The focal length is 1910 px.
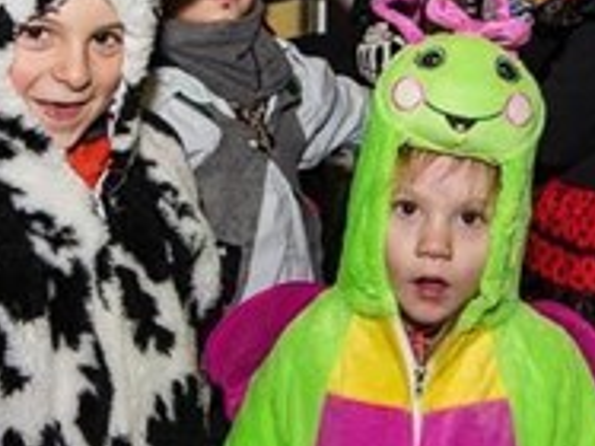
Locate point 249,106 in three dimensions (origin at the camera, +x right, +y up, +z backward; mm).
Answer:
(-62, 152, -2484)

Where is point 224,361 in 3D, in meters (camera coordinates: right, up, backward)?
(-0.09, -0.16, -2.24)

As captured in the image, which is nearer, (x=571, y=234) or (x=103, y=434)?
(x=103, y=434)

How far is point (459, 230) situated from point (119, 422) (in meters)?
0.41

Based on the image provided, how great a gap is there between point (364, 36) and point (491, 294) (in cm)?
84

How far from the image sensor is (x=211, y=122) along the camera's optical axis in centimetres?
244

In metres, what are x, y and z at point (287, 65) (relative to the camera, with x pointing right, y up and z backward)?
(-0.01, 0.21, -2.57)

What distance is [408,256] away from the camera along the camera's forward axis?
2.01 m

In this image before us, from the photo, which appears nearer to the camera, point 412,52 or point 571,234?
point 412,52

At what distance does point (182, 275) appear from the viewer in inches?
84.3

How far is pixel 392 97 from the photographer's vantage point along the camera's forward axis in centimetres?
202

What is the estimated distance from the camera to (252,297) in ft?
7.46

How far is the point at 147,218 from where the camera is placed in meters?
2.10

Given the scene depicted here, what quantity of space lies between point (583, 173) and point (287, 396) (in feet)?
1.89

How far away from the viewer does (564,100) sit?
2.37 metres

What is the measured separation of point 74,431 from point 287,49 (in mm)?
858

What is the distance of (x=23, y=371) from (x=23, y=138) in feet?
0.78

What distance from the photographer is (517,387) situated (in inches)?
80.7

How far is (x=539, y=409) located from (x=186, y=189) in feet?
1.56

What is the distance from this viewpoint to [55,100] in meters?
1.94
